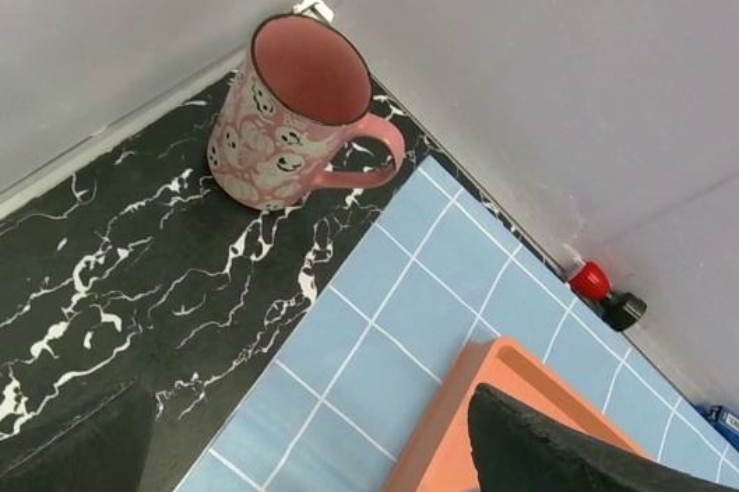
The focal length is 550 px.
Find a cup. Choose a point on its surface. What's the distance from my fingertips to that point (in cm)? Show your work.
Where the fingertips would meet: pixel (307, 396), depth ~ 14.9 cm
Cup: pixel (301, 92), depth ~ 37.2 cm
Forward = object depth - fingertip depth = 37.2 - 14.9 = 22.3 cm
Right of the fingertips ~ -0.7 cm
Down from the fingertips ~ -17.8 cm
Straight-line distance = sqrt(forward**2 + right**2 + down**2) = sqrt(22.3**2 + (-0.7)**2 + (-17.8)**2) = 28.5 cm
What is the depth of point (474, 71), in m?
0.506
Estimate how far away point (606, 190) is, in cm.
51.5
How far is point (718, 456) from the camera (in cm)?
57.8
